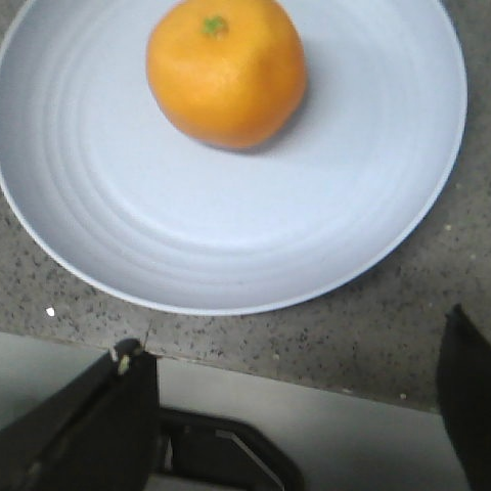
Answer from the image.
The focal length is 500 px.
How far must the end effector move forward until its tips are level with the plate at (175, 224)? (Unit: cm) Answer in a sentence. Projected onto the approach axis, the distance from the fingertips to the plate comes to 13.8cm.
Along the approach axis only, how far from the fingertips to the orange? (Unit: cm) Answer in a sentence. In the pointing direction, the distance still to close between the jaws and the orange is 11.9cm.
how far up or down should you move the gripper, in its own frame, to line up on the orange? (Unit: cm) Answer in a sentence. The up/down move of the end effector in its own frame that lines it up with the orange is 5.8cm up.
